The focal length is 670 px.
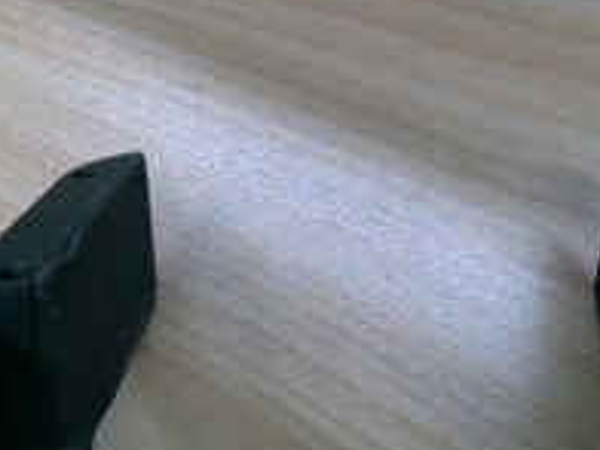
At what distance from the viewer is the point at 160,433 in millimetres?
97

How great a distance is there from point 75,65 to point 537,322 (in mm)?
94

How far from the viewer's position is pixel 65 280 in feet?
0.222

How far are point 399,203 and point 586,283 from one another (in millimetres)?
32

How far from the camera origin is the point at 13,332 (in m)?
0.064

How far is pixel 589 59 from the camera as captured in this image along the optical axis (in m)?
0.122

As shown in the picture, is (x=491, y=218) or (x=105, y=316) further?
(x=491, y=218)

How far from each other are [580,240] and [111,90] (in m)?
0.086

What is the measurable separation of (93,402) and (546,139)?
0.280ft

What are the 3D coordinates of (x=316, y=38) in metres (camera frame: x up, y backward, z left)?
(0.036, -0.126, -0.003)

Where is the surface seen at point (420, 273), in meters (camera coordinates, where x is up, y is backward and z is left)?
(-0.008, -0.106, -0.019)

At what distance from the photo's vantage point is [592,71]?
12.1 centimetres

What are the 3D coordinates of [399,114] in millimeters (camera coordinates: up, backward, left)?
(20, -119, -18)

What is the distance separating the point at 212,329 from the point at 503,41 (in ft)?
0.250

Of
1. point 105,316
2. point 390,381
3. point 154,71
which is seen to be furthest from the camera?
point 154,71

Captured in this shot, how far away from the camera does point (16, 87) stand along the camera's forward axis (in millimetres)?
123

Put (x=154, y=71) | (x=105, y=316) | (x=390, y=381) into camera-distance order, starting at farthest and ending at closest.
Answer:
1. (x=154, y=71)
2. (x=390, y=381)
3. (x=105, y=316)

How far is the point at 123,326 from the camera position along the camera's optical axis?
82mm

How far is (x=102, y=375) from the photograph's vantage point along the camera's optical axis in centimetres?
7.6

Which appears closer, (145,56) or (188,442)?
(188,442)

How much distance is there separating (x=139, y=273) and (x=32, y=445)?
0.027 metres

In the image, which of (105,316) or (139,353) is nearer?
(105,316)

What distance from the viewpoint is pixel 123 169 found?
0.085m
